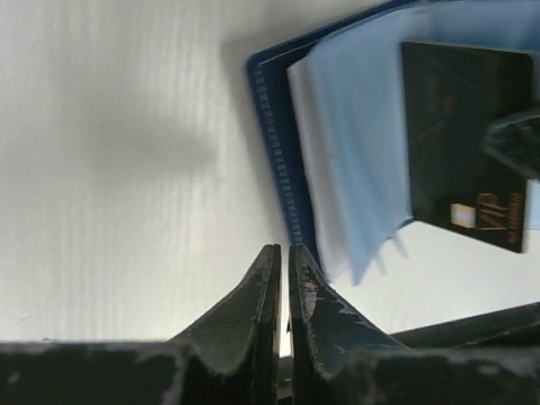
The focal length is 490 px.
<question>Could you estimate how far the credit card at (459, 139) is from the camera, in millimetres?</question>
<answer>The camera is separated from the credit card at (459, 139) by 183 mm.</answer>
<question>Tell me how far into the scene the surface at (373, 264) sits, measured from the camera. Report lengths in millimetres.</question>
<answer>The surface at (373, 264) appears at a camera distance of 235 mm.</answer>
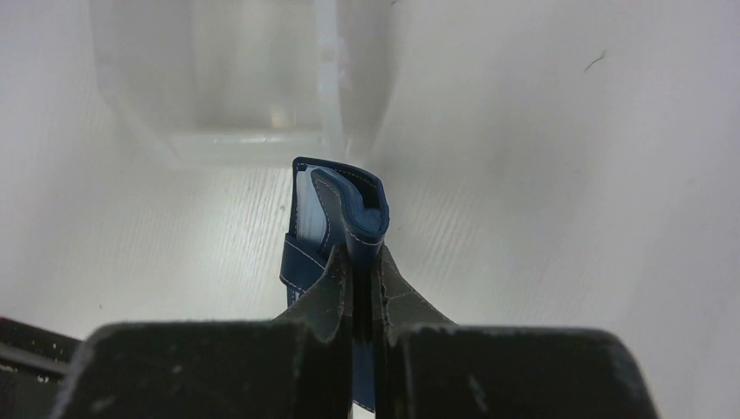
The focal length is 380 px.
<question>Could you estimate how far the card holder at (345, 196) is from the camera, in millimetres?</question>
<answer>The camera is separated from the card holder at (345, 196) by 135 mm.</answer>
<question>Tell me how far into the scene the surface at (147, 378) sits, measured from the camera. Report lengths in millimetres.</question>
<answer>The surface at (147, 378) appears at a camera distance of 31 mm.</answer>
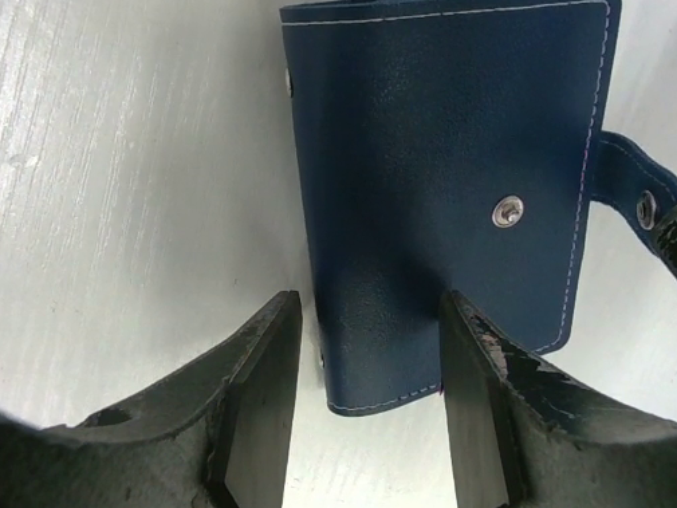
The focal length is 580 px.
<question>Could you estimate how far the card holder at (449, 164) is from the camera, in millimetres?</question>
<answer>The camera is separated from the card holder at (449, 164) by 132 mm.</answer>
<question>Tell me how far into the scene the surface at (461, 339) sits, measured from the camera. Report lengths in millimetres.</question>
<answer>The surface at (461, 339) appears at a camera distance of 108 mm.</answer>
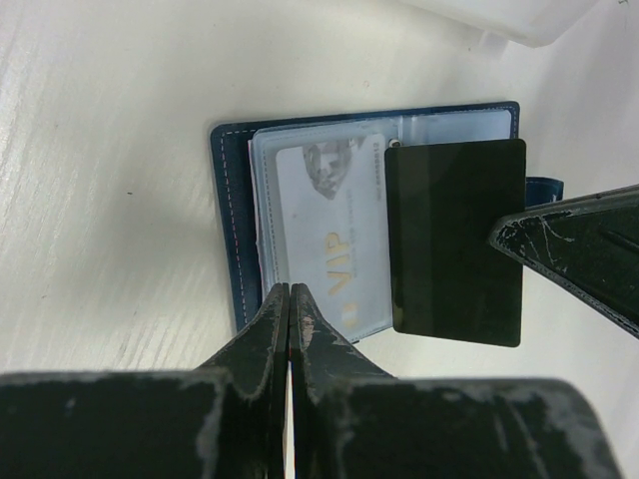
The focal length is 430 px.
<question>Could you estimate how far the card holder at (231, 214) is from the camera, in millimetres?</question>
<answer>The camera is separated from the card holder at (231, 214) by 163 mm.</answer>
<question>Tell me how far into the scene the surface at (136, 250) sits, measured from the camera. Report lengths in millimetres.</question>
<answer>The surface at (136, 250) appears at a camera distance of 151 mm.</answer>
